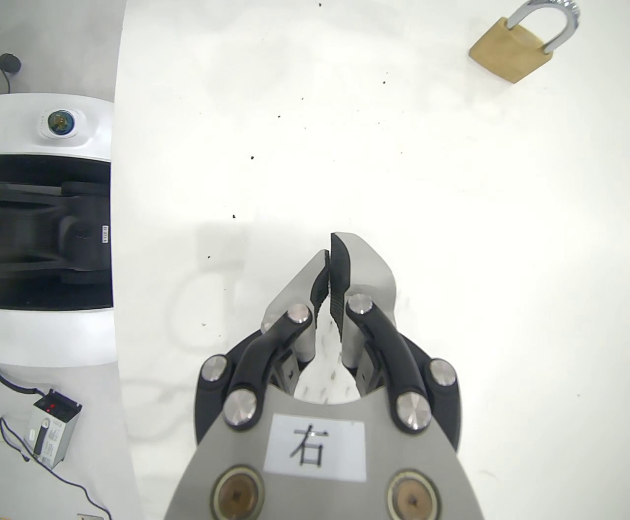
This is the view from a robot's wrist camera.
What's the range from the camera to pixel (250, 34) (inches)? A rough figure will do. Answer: I'd say 6 inches.
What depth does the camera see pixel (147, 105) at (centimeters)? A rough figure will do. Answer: Pixel (147, 105) sits about 15 centimeters away.
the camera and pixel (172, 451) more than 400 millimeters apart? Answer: No
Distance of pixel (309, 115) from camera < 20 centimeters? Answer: Yes
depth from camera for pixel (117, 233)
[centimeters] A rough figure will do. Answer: That's 15 centimeters.
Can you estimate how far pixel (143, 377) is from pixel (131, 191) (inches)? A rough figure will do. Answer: It comes to 5 inches.
